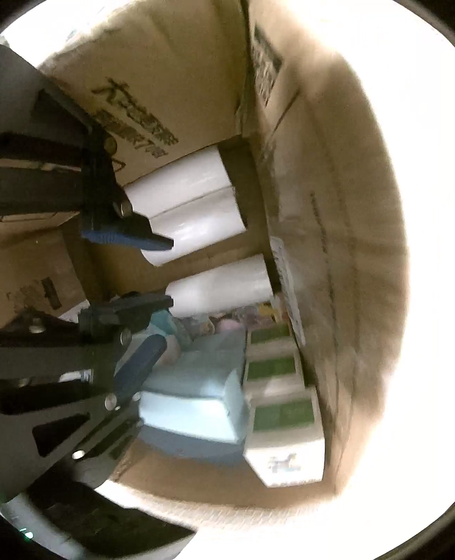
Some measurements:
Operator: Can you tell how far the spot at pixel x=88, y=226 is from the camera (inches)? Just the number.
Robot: 2.8
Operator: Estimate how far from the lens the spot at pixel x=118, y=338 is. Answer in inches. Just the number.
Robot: 3.3
